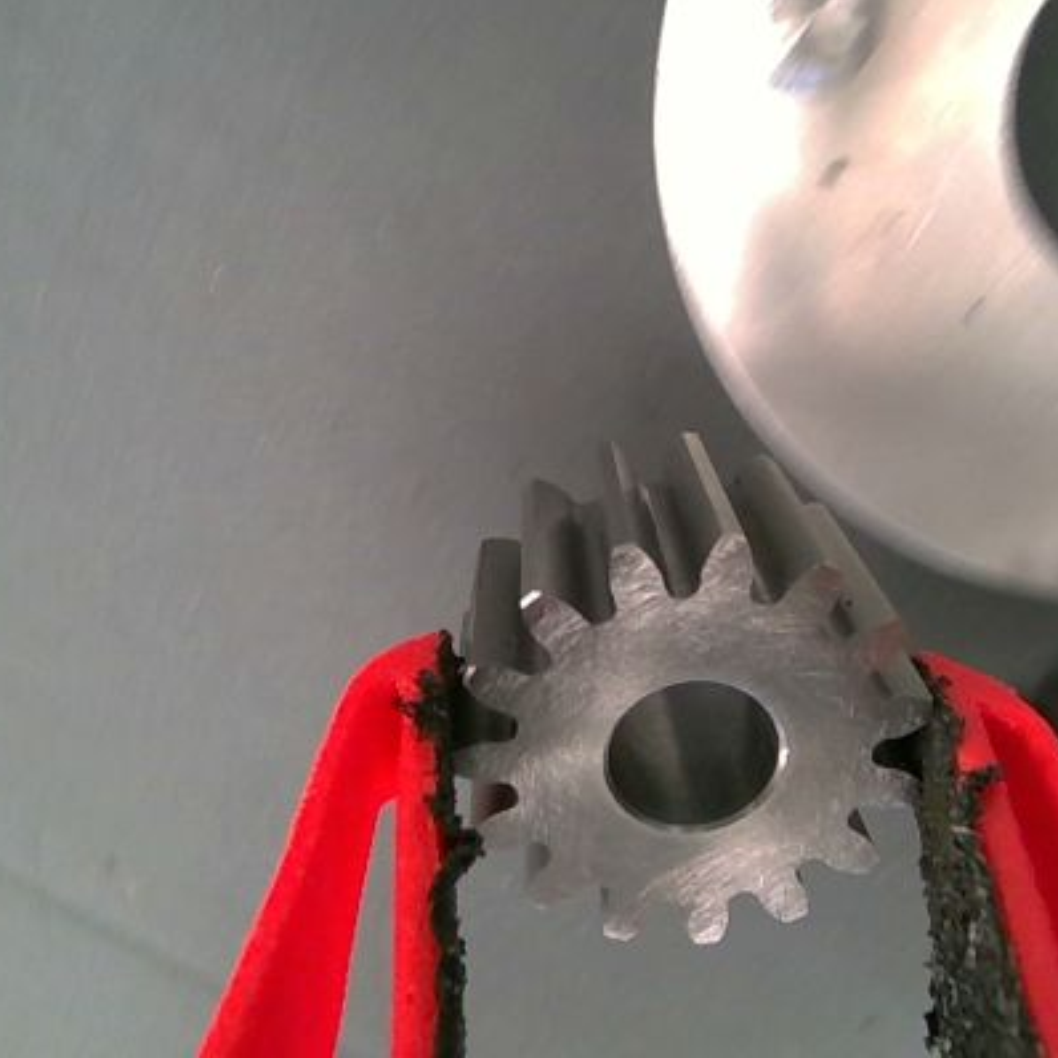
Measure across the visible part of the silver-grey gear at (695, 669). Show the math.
True size ≈ 4.2 cm
Endpoints: (685, 925), (705, 455)
Size in the image = √((705 - 685)² + (925 - 455)²) = 470 px
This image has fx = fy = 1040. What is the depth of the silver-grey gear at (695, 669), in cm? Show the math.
Depth = focal length · true size / size in the image = 1040 · 4.2 / 470 = 9.3 cm
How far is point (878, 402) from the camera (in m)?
0.142
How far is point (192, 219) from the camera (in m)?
0.149
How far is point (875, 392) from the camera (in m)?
0.142
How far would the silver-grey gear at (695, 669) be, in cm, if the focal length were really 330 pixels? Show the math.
Depth = focal length · true size / size in the image = 330 · 4.2 / 470 = 2.9 cm
